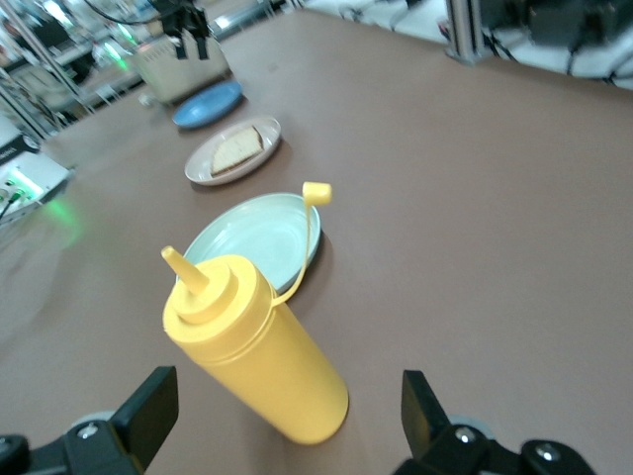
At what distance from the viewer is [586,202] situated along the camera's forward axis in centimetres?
36.4

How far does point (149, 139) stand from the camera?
1.04 metres

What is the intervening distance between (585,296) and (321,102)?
60.8 centimetres

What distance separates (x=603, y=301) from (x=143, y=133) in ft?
3.74

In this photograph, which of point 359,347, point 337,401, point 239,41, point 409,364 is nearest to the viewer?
point 337,401

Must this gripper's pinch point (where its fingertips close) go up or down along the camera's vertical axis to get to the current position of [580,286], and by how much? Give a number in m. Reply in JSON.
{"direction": "up", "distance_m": 0.021}

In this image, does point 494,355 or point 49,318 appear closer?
point 494,355

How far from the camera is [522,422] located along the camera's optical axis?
256 millimetres

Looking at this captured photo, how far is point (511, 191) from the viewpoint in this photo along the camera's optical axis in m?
0.41

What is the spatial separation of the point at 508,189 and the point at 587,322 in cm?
17.2

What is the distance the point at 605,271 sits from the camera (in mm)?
308

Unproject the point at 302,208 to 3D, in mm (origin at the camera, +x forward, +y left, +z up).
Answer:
(501, 22, 40)

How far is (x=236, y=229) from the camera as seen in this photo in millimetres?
531

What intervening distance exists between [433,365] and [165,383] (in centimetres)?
22.9

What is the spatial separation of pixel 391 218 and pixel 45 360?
1.604 ft

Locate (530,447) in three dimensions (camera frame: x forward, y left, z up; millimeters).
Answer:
(98, -55, -54)

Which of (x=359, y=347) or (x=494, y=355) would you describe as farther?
(x=359, y=347)

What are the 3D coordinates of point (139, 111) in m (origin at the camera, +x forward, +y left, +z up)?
(1.310, 0.617, 0.440)

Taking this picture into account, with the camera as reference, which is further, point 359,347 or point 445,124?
point 445,124

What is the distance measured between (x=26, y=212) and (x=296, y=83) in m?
0.77

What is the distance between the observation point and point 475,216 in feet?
1.32

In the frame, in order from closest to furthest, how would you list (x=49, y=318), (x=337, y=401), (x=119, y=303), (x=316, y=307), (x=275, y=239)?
(x=337, y=401), (x=316, y=307), (x=275, y=239), (x=119, y=303), (x=49, y=318)

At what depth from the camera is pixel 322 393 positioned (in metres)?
0.27

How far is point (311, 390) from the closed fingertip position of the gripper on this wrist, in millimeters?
108

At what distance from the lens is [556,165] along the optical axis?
41.1cm

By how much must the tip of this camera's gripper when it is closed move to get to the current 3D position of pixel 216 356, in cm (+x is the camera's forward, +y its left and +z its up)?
(4.1, 4.4, -0.3)

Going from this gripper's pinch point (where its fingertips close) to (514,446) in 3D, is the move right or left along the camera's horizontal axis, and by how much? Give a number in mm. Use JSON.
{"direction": "right", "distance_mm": 139}
